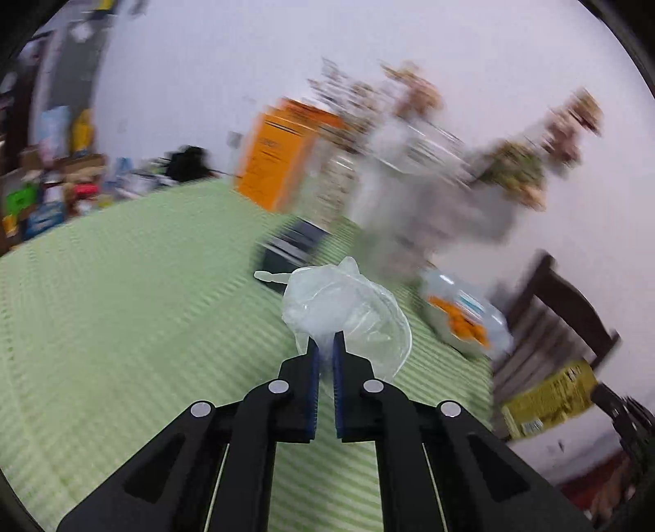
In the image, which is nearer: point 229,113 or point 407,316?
point 407,316

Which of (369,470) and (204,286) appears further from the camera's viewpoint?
(204,286)

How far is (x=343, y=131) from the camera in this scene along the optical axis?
45.7cm

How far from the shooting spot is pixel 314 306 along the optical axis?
0.378 feet

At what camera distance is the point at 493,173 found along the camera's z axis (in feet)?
1.061

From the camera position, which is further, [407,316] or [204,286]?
[407,316]

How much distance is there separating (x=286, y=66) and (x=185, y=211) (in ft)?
1.598

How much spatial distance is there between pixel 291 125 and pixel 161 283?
409mm

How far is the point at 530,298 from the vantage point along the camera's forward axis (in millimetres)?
372

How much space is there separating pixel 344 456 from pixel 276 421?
0.641ft

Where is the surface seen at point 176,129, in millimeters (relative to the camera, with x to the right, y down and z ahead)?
(-610, -604, 778)

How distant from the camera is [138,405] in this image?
0.163 m

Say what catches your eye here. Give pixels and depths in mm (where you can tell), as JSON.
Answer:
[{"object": "crumpled clear plastic bag", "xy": [344, 311]}, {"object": "green desk", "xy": [123, 307], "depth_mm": 232}]

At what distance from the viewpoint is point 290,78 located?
52.6cm

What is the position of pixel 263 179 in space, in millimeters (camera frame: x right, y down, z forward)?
(-141, -222, 542)

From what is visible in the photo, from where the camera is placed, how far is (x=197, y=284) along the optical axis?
1.020 ft

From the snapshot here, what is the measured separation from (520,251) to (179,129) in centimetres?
122.5

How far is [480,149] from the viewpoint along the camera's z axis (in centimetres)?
41.6
